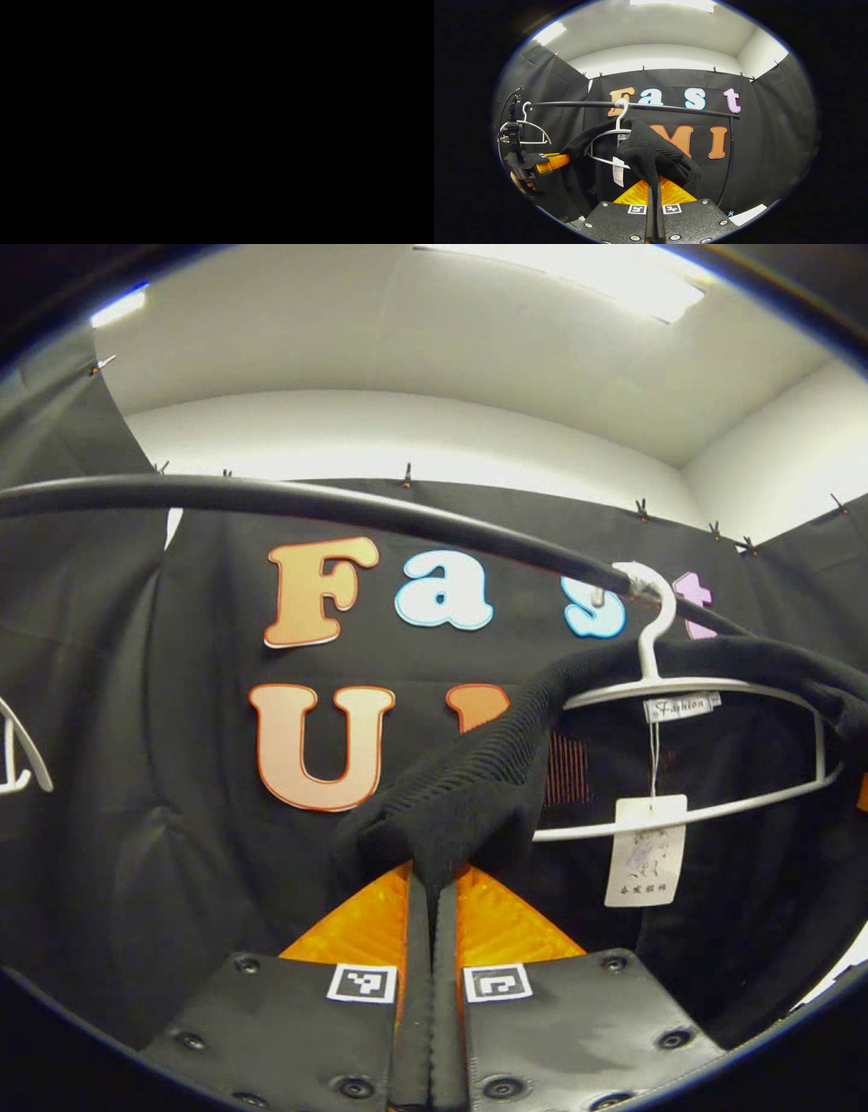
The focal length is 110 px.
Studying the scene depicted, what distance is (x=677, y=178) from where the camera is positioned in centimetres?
12.6

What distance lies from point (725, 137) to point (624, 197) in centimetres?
99.8

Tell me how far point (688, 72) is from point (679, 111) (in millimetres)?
1004

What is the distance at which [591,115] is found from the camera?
43.66 inches

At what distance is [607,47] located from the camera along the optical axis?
68.46 inches

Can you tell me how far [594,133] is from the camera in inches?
11.84

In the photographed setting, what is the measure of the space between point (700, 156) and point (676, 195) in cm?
85.1

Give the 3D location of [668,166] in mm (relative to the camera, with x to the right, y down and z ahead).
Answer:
(21, 60, 128)

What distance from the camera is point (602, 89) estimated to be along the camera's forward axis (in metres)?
1.19

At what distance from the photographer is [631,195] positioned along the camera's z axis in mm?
85

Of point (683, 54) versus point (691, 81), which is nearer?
point (691, 81)

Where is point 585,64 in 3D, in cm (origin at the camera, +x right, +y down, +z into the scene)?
(-153.3, -157.4, 178.3)

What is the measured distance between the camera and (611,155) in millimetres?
303

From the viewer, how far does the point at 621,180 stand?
0.848 feet

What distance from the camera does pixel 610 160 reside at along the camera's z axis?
302 mm

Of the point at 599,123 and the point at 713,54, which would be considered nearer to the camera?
the point at 599,123

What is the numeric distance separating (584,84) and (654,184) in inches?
61.36

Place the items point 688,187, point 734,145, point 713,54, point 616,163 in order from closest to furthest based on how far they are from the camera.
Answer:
point 688,187
point 616,163
point 734,145
point 713,54

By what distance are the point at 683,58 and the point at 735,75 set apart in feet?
3.99

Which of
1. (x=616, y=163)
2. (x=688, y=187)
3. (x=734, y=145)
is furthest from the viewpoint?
(x=734, y=145)

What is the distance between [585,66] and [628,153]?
2699 millimetres

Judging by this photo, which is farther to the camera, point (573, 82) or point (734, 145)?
point (573, 82)

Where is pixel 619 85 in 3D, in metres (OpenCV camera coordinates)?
(-0.382, -0.531, 1.157)
